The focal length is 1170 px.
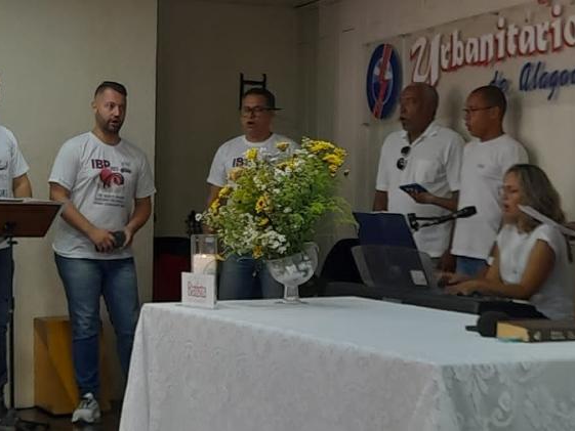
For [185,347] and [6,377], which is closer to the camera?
[185,347]

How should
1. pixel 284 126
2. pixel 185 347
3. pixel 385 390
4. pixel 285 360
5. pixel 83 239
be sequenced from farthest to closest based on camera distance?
pixel 284 126
pixel 83 239
pixel 185 347
pixel 285 360
pixel 385 390

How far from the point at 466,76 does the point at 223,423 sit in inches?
141

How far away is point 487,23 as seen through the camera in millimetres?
6002

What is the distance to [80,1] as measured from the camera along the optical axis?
21.6 feet

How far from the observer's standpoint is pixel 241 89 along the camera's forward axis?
808 centimetres

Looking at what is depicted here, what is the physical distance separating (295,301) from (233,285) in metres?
2.61

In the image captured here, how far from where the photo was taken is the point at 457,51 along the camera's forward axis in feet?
20.5

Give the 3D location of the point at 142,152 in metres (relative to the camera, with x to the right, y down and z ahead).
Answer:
(-0.79, -0.35, 6.40)

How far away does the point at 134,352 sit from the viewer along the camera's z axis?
3.48 meters

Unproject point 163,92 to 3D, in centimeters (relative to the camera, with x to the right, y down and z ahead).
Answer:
(-83, -83, 788)

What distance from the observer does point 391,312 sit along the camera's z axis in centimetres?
319

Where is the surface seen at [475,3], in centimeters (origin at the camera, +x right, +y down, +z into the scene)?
(98, -111, 610)

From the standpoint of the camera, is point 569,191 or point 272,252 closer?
point 272,252

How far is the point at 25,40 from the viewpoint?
644 centimetres

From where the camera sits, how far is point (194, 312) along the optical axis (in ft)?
10.6

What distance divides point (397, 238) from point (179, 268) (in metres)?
2.28

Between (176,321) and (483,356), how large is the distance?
1263mm

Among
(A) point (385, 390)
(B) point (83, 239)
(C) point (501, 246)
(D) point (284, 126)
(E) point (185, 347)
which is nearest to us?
(A) point (385, 390)

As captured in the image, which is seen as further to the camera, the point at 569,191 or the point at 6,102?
the point at 6,102

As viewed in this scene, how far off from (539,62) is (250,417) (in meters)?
3.27

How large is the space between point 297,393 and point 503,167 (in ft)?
10.5

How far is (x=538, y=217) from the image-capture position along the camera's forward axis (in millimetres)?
4553
